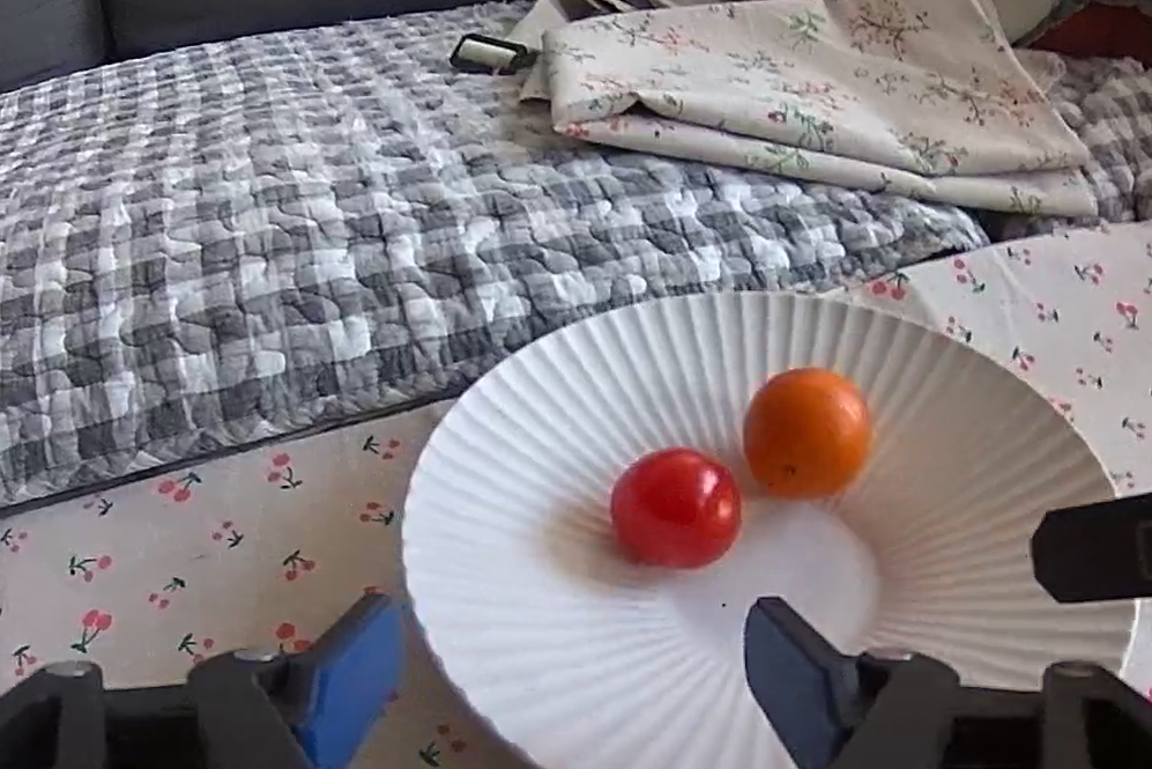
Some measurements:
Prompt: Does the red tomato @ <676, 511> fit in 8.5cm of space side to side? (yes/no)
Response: Yes

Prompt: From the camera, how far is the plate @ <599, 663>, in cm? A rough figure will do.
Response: I'd estimate 22cm.

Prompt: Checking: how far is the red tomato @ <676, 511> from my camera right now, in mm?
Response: About 251mm from the camera.

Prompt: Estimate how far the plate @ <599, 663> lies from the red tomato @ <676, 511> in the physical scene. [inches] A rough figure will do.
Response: Looks like 2in.

